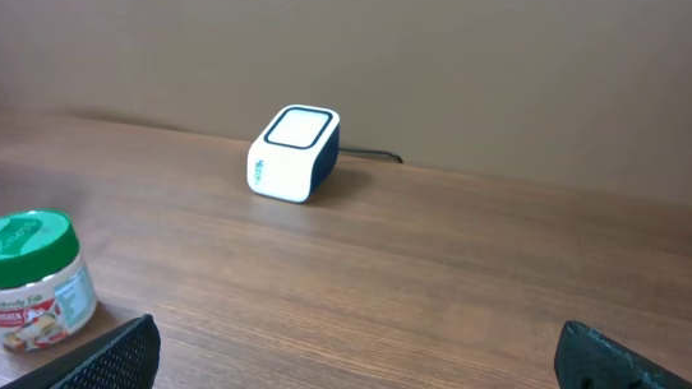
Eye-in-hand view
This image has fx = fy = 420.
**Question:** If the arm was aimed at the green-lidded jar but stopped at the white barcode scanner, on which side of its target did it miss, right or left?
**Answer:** Right.

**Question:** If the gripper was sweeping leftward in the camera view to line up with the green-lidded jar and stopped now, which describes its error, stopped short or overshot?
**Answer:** Stopped short.

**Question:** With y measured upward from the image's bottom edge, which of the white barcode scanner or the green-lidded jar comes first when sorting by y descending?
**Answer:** The white barcode scanner.

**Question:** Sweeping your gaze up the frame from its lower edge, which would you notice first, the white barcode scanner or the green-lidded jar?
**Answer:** The green-lidded jar.

